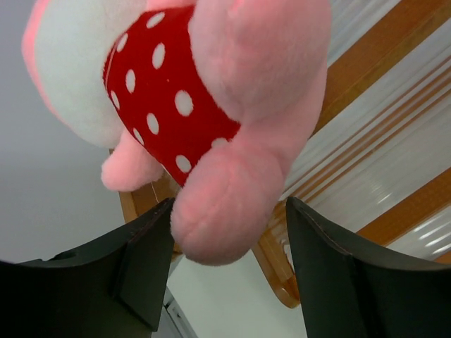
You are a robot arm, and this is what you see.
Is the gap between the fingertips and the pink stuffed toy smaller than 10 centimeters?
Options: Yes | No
Yes

